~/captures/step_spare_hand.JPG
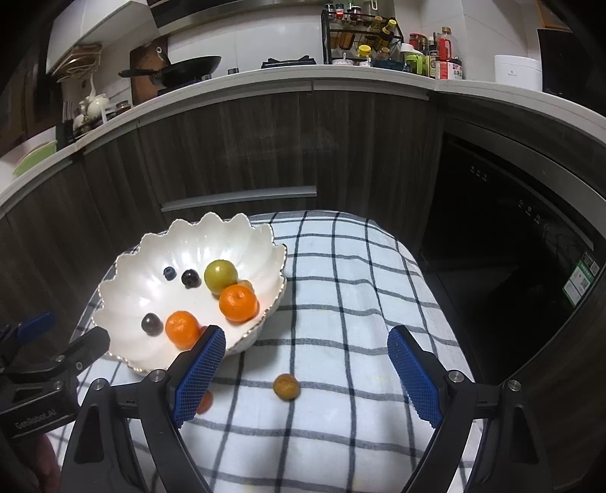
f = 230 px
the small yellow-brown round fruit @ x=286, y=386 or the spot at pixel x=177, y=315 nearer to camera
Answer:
The small yellow-brown round fruit @ x=286, y=386.
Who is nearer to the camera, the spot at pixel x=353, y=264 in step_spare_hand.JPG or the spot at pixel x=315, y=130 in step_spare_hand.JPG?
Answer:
The spot at pixel x=353, y=264 in step_spare_hand.JPG.
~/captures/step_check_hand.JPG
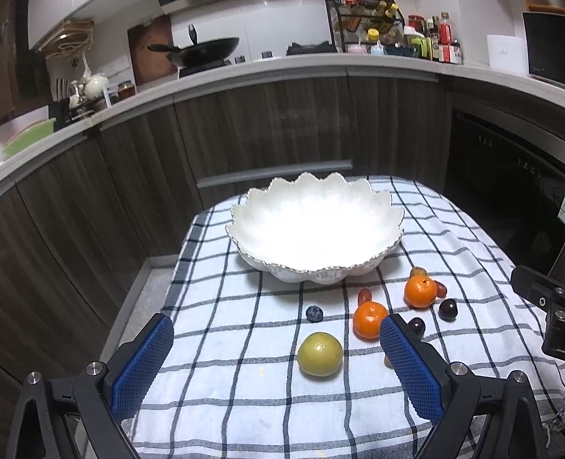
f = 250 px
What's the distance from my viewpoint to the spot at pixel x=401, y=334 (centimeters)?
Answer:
8.7 centimeters.
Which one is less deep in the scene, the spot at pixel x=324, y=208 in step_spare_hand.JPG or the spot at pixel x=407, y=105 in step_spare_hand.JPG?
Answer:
The spot at pixel x=407, y=105 in step_spare_hand.JPG.
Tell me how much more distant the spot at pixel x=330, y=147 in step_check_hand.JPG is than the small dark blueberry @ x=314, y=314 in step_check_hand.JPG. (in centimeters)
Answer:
55.3 centimeters.
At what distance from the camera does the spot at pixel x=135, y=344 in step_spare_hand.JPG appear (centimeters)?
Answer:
23.0 centimeters.
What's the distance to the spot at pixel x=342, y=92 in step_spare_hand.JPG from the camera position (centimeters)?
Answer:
53.2 centimeters.
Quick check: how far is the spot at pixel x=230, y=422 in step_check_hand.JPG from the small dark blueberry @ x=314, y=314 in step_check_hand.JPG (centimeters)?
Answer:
16.8 centimeters.
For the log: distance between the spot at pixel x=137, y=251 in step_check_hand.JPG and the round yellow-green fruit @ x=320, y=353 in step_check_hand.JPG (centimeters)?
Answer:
110.3 centimeters.
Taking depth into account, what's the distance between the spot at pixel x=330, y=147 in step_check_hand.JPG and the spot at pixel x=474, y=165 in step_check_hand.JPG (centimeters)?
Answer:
52.5 centimeters.
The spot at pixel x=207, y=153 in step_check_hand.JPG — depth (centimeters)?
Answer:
86.0 centimeters.
